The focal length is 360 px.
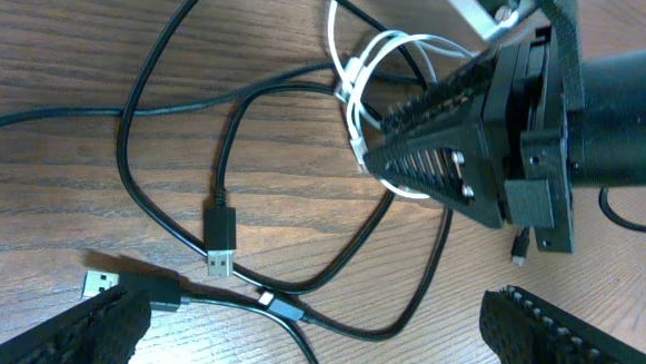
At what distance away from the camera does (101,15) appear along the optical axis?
0.540ft

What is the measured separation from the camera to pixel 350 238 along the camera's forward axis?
229 millimetres

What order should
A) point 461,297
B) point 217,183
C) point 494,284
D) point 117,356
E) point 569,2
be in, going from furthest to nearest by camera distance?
point 494,284 > point 461,297 > point 217,183 > point 569,2 > point 117,356

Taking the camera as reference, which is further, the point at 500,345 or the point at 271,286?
the point at 271,286

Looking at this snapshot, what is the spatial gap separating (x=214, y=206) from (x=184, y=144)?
0.035 meters

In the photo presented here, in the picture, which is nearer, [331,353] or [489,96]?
[489,96]

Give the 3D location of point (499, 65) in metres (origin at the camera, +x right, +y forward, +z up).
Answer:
(0.081, 0.166, 0.054)

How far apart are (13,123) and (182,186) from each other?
7.2 cm

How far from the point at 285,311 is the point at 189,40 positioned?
15.3 centimetres

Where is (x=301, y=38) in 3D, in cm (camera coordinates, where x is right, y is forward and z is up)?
(-1.3, 21.9, 8.7)

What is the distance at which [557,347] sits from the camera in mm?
70

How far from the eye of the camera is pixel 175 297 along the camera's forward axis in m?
0.166

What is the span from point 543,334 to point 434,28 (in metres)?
0.258

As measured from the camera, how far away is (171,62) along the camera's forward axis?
17.9cm

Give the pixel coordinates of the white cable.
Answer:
(366, 74)

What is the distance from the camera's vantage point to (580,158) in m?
0.147

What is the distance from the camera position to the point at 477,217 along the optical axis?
0.179 metres

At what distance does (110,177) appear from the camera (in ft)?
0.535
